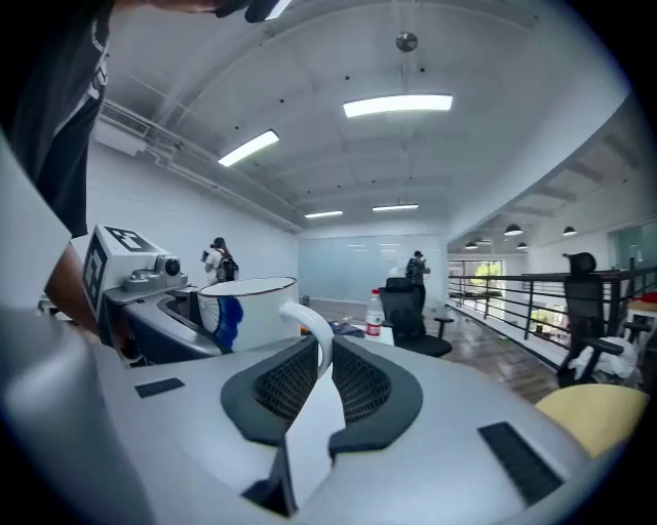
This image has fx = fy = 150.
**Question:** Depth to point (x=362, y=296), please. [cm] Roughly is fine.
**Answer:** 536 cm

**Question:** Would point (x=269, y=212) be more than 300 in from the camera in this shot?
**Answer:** Nope

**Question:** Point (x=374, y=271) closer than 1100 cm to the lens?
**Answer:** Yep

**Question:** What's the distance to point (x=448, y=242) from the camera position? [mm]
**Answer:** 4405 mm

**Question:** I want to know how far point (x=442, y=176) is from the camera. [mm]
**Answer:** 3656 mm

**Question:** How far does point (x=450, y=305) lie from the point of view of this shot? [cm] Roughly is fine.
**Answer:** 405 cm

